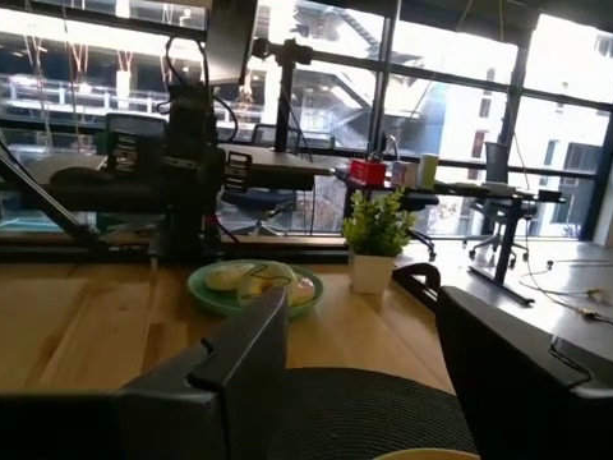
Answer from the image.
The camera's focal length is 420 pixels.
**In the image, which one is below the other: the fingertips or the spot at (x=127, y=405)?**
the spot at (x=127, y=405)

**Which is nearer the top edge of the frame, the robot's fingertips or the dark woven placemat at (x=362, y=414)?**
the robot's fingertips

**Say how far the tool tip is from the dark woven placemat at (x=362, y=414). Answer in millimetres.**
319mm

